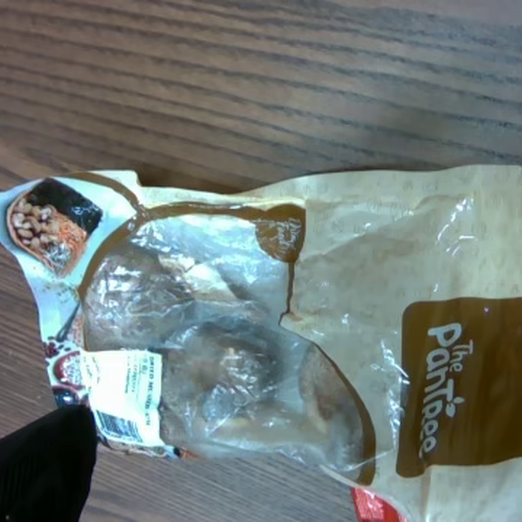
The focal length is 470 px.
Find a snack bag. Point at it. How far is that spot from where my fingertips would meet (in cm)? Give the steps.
Where the fingertips would meet: pixel (325, 431), depth ≈ 9.5 cm
Snack bag: pixel (345, 303), depth ≈ 16.5 cm
Ahead = object depth - fingertip depth = 16.5 - 9.5 = 7.0 cm
Right of the fingertips ≈ 0.7 cm
Down from the fingertips ≈ -1.9 cm
Total distance = √(ahead² + right² + down²) = √(7.0² + 0.7² + (-1.9)²) = 7.3 cm
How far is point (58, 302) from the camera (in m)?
0.19
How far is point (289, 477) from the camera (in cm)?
22.9
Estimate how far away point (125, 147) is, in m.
0.20
